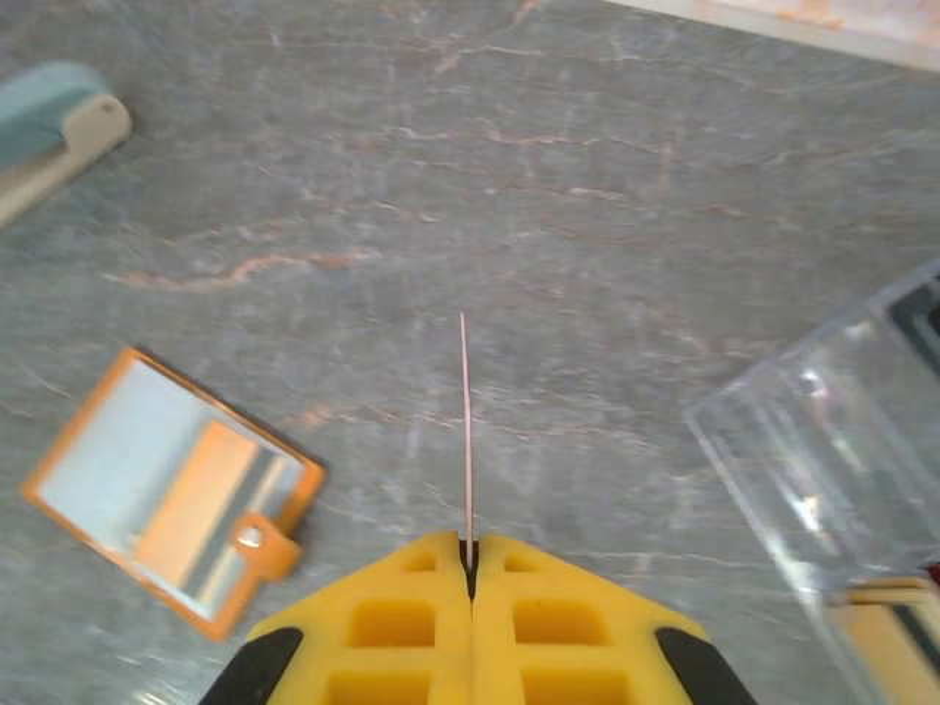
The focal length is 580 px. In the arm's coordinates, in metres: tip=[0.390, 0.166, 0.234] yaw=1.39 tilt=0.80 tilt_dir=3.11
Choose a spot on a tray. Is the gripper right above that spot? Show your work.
Tray: pixel (837, 439)
Spot straight below the gripper: (540, 554)
Gap right in the image ≈ 0.155 m
Gap up in the image ≈ 0.055 m
Image right, in the arm's axes = (cos(yaw), sin(yaw)) = (cos(1.39), sin(1.39)) = (0.180, 0.984)
Image up, in the arm's axes = (-sin(yaw), cos(yaw)) = (-0.984, 0.180)
Move = gap right × image right + gap up × image up = 0.155 × (0.180, 0.984) + 0.055 × (-0.984, 0.180) = (-0.026, 0.162) m
Goal = tip + move = (0.390, 0.166) + (-0.026, 0.162) = (0.364, 0.328) m
Length of the move = √((-0.026)² + 0.162²) = 0.164 m
Lined up (within 0.02 m)? 0.164 ≥ 0.02, so no
